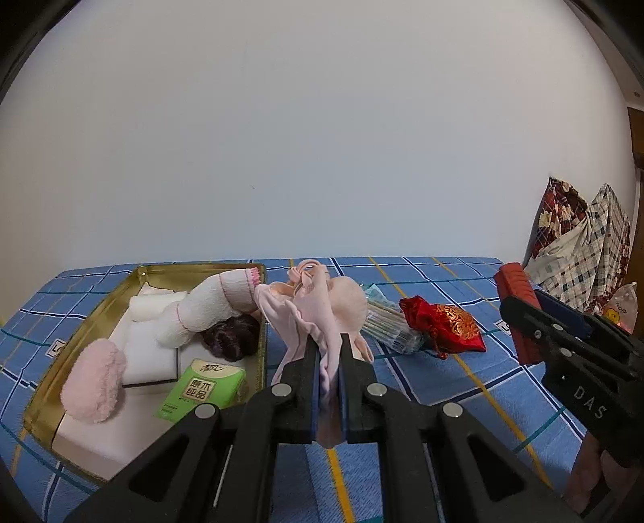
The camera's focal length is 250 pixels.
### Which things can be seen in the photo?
There is a gold tray with white items, a fluffy pink item, a dark scrunchie and a green pack, plus a pink cloth, a red pouch, a clear plastic packet, checked fabric and a black gripper.

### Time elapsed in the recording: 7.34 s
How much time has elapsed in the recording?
7.34 seconds have elapsed.

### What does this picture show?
A black gripper holds a pale pink cloth over a blue plaid surface, beside a gold tray of small items and in front of a white wall.

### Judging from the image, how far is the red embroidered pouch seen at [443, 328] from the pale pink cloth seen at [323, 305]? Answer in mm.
around 168 millimetres

